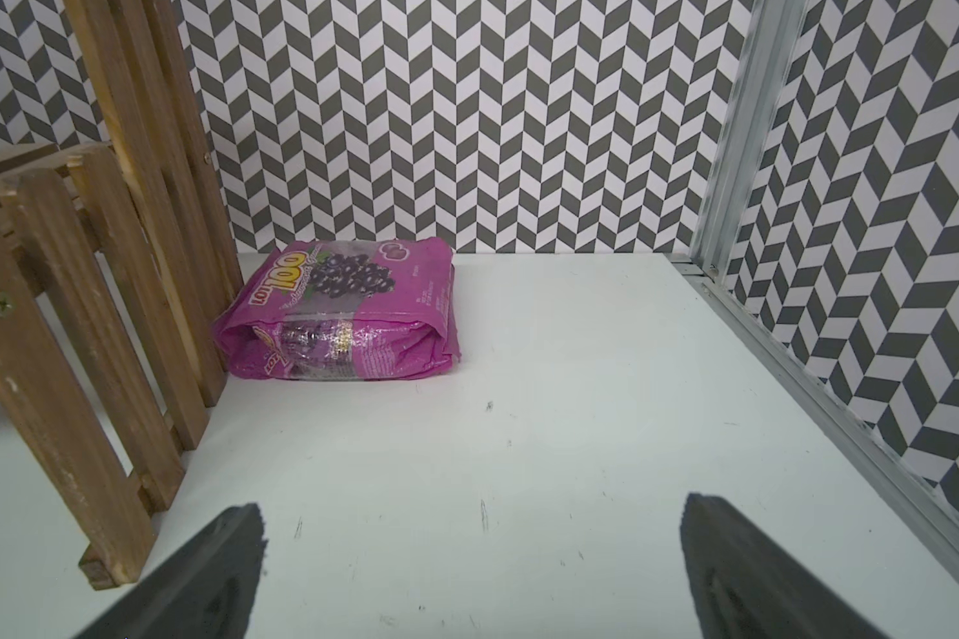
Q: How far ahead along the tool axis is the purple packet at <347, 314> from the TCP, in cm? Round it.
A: Still 19 centimetres.
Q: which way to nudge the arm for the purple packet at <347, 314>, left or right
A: Hmm, left.
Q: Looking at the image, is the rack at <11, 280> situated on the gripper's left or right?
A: From what I can see, left.
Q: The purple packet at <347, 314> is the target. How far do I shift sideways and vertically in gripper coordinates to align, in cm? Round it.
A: It's 7 centimetres to the left and 7 centimetres down.
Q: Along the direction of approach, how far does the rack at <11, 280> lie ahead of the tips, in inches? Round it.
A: Around 3 inches to go.
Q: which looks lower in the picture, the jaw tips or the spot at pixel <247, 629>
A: In the picture, the spot at pixel <247, 629> appears lower than the jaw tips.
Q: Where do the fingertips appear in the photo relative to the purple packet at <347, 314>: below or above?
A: In the photo, the fingertips are below the purple packet at <347, 314>.
